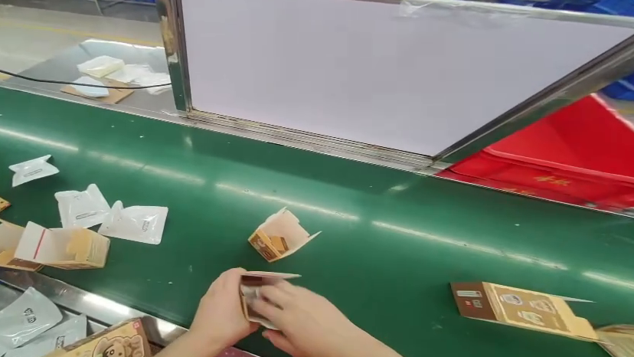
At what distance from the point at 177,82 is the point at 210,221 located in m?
0.51

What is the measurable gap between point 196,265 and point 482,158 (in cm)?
81.2

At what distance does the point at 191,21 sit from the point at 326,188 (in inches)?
32.34

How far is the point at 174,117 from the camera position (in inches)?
28.00

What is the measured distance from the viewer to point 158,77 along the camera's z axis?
81.2 cm

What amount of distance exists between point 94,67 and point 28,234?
3.302 feet

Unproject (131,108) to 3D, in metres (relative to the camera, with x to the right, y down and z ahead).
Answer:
(-0.627, -0.334, 0.681)

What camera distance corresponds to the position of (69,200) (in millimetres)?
411

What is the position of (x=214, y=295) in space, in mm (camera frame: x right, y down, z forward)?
(-137, 221, 331)

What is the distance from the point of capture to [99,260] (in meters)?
0.36

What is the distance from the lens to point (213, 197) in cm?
57.2

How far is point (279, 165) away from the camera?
863 mm

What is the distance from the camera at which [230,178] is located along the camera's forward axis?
2.991 ft

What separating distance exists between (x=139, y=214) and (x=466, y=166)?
0.90 m

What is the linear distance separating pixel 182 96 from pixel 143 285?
64.6 centimetres

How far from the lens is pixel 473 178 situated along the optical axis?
94.9 centimetres

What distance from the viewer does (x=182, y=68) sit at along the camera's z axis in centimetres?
53.3

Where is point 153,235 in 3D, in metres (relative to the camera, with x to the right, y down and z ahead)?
(-0.336, 0.172, 0.452)
